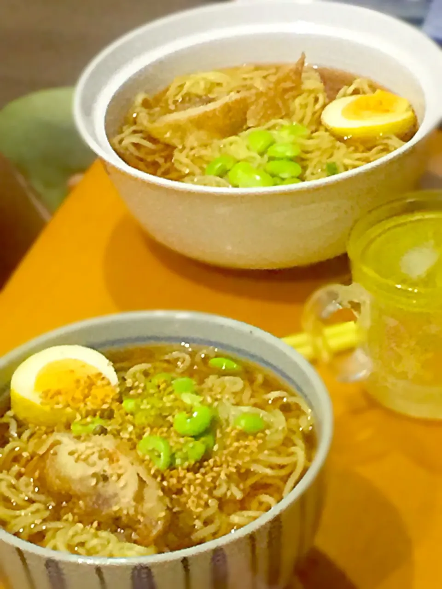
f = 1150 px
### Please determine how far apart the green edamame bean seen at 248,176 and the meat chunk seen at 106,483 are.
The meat chunk seen at 106,483 lies at a distance from the green edamame bean seen at 248,176 of about 23 centimetres.

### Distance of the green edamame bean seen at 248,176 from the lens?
The picture puts the green edamame bean seen at 248,176 at a depth of 64 centimetres.

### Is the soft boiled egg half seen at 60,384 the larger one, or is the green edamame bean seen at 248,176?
The bigger of the two, the soft boiled egg half seen at 60,384 or the green edamame bean seen at 248,176, is the soft boiled egg half.

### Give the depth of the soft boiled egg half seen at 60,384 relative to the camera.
The soft boiled egg half seen at 60,384 sits 52 centimetres from the camera.

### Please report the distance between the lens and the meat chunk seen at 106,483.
The estimated depth of the meat chunk seen at 106,483 from the camera is 47 centimetres.

